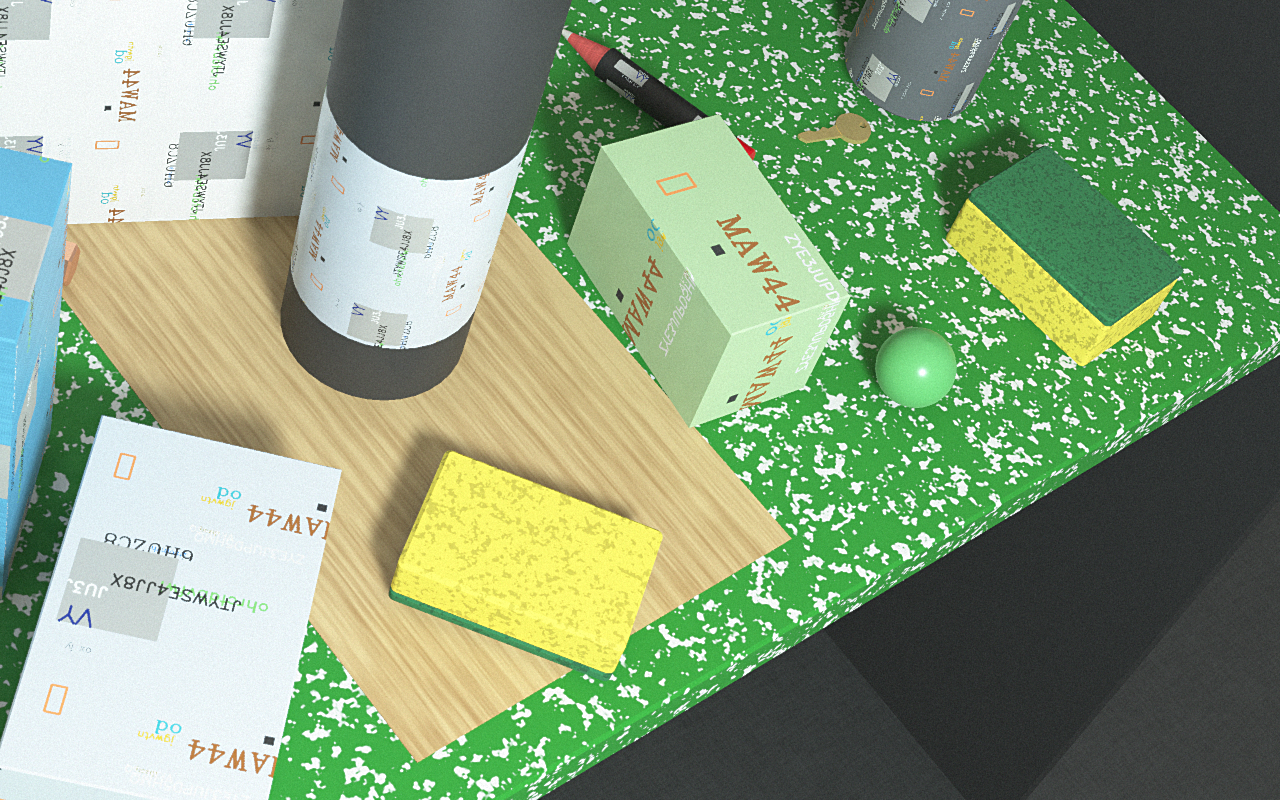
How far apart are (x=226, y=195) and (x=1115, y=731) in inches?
47.89

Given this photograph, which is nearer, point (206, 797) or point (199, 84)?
point (206, 797)

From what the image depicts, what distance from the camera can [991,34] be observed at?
1.208 meters

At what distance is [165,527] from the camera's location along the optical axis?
914 mm

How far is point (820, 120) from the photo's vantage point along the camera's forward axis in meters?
1.242

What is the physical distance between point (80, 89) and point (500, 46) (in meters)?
0.226

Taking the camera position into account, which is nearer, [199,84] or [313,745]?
[313,745]

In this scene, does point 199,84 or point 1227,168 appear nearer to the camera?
point 199,84

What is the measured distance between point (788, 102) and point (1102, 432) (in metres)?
0.250

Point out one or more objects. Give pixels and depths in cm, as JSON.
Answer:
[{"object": "box", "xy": [705, 269], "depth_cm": 105.4}]

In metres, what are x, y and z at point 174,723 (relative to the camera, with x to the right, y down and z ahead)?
(-0.176, 0.122, 0.865)

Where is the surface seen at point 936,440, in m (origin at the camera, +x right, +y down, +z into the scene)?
(0.146, 0.020, 1.128)

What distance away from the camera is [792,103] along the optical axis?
4.082 feet

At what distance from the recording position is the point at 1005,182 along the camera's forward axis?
3.904 feet

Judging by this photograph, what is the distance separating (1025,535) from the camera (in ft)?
5.809

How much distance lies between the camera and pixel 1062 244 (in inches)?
46.19

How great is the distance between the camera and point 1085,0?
151.1 centimetres

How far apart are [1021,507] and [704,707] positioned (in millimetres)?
848
